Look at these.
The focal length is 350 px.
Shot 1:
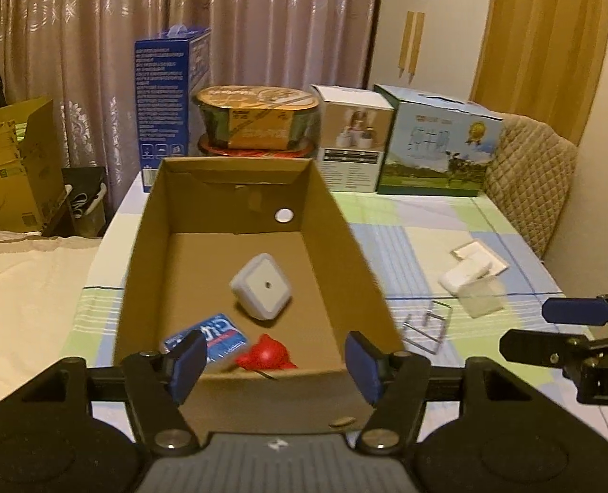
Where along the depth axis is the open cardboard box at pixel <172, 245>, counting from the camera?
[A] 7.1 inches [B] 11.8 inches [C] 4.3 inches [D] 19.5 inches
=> D
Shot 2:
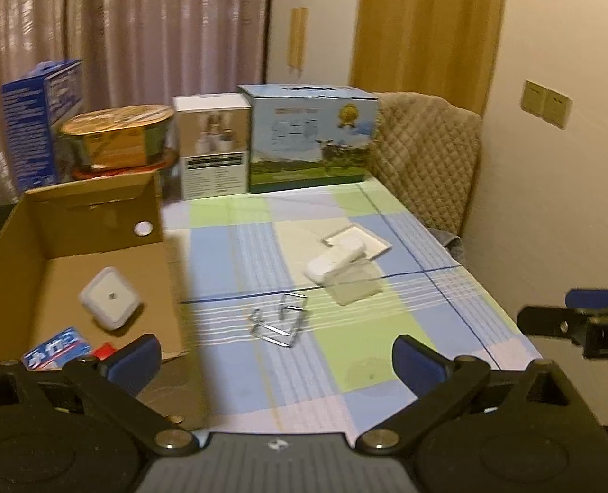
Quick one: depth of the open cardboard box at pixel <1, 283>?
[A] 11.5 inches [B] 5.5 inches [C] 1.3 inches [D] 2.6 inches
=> A
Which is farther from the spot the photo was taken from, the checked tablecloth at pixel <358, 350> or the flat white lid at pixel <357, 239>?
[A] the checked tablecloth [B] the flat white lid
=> B
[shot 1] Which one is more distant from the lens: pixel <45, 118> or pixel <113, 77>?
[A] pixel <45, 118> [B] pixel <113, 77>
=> B
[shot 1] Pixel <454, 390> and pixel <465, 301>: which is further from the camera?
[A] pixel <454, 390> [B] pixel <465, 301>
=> B
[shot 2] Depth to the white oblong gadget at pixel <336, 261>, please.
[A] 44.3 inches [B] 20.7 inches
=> B
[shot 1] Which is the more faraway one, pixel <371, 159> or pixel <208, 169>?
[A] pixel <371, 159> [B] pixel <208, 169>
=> A
